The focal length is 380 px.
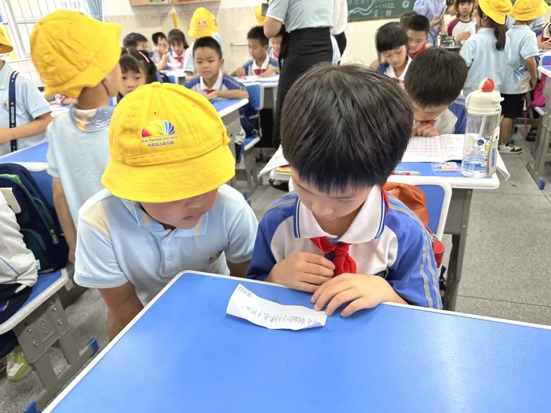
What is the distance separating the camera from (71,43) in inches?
44.9

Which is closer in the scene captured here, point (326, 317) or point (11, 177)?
point (326, 317)

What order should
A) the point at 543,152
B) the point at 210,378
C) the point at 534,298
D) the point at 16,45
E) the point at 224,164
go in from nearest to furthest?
1. the point at 210,378
2. the point at 224,164
3. the point at 534,298
4. the point at 543,152
5. the point at 16,45

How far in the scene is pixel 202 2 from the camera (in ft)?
19.8

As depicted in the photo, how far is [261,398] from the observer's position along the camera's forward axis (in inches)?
20.1

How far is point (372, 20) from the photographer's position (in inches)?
214

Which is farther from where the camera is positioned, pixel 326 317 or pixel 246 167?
pixel 246 167

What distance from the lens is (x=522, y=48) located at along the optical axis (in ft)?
10.2

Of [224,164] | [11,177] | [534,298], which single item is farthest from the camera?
[534,298]

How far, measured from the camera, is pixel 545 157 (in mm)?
2838

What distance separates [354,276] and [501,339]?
0.24 m

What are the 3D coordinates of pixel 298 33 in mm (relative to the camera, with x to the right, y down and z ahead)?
(142, -1057, 2307)

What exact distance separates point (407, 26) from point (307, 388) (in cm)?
357

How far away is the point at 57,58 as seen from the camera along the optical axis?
45.0 inches

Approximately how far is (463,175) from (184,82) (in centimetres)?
292

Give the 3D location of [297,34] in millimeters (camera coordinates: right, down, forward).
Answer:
(133, -1050, 2312)

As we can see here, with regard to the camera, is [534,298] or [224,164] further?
[534,298]

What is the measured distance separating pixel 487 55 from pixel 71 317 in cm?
336

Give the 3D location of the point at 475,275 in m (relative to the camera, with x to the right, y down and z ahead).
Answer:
(1.00, 0.35, 1.88)

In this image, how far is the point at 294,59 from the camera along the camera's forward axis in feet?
7.75

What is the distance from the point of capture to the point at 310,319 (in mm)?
630

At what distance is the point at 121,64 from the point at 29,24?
2847 millimetres

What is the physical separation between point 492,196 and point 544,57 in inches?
59.2
